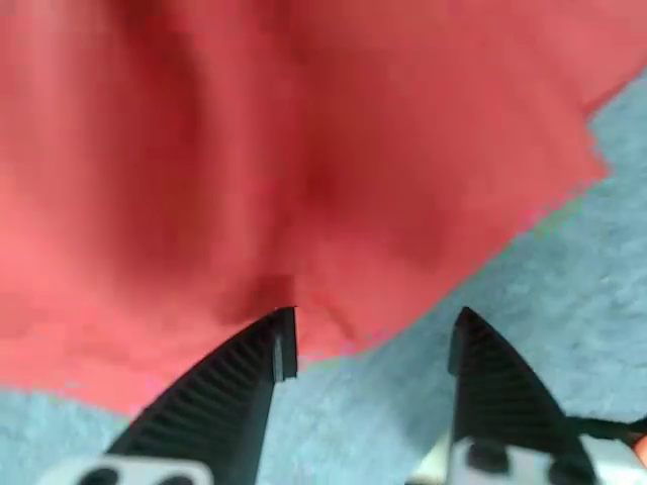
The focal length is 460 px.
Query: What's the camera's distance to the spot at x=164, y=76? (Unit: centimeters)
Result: 12.7 centimeters
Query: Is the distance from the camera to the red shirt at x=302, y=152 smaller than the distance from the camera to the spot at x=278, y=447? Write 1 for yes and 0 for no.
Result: 1
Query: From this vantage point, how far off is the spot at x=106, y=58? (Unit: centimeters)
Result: 12.8 centimeters
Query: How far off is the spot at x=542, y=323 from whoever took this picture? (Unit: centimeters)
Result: 16.9 centimeters
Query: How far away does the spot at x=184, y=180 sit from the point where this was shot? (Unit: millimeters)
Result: 133 millimeters
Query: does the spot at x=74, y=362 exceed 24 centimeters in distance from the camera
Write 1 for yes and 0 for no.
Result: 0
